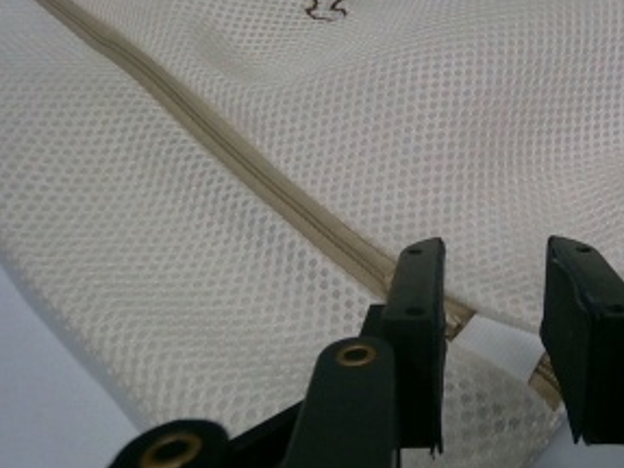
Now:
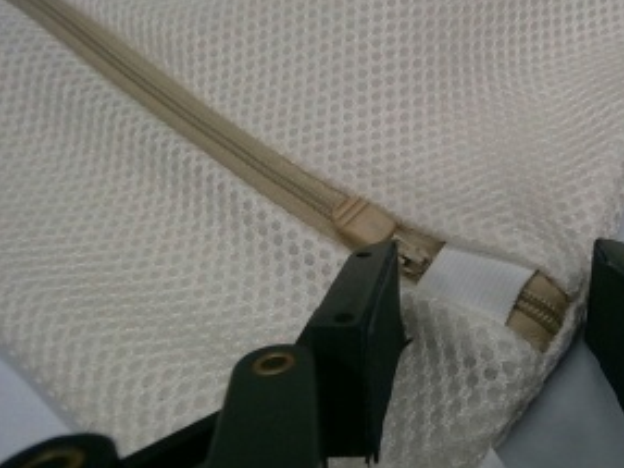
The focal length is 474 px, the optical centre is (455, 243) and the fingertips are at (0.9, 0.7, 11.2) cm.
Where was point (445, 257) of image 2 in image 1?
[476, 322]
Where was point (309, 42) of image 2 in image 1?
[374, 130]
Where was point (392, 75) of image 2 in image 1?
[440, 163]
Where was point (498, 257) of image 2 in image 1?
[522, 328]
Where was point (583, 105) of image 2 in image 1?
[596, 204]
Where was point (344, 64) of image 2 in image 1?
[401, 151]
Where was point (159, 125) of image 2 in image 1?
[242, 186]
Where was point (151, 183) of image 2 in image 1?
[228, 234]
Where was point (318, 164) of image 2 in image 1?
[373, 233]
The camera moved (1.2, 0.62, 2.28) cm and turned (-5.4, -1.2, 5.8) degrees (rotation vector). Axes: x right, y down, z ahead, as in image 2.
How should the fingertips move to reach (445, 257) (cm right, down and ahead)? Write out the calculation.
Match in image 1: (476, 322)
Lens distortion: small
Corrected for the turn = (476, 322) rotated by (5.4, 1.2, -5.8) degrees = (491, 274)
Shift in x = 491 − 445 = 46 px
Pixels from centre = 491 − 455 = 36 px
Depth = (focal length × move right − pixels from centre × move ahead) ÷ shift = (474 × 1.2 − 36 × 2.28) ÷ 46 = (568.8 − 82.08) ÷ 46 = 486.72 ÷ 46 = 10.6 cm
Right of the camera = (x − centre x) × depth ÷ focal length = (445 − 455) × 10.6 ÷ 474 = -0.2 cm
Down from the camera = (y − centre y) × depth ÷ focal length = (257 − 243) × 10.6 ÷ 474 = 0.3 cm
From the fingertips = (right, down, depth) − fingertips = (-0.2, 0.3, 10.6) − (0.9, 0.7, 11.2) = (-1.1, -0.4, -0.6) cm
Between the fingers? yes
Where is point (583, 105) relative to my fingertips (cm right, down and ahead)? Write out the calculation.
Match in image 1: (596, 204)
Lens distortion: small
Corrected for the turn = (596, 204) rotated by (5.4, 1.2, -5.8) degrees = (602, 143)
Shift in y = 143 − 105 = 38 px
Pixels from centre = 143 − 243 = -100 px
Depth = (focal length × move down − pixels from centre × move ahead) ÷ shift = (474 × 0.62 − (-100) × 2.28) ÷ 38 = (293.88 − (-228)) ÷ 38 = 521.88 ÷ 38 = 13.7 cm
Right of the camera = (x − centre x) × depth ÷ focal length = (583 − 455) × 13.7 ÷ 474 = 3.7 cm
Down from the camera = (y − centre y) × depth ÷ focal length = (105 − 243) × 13.7 ÷ 474 = -4.0 cm
From the fingertips = (right, down, depth) − fingertips = (3.7, -4.0, 13.7) − (0.9, 0.7, 11.2) = (2.8, -4.7, 2.5) cm
Between the fingers? no
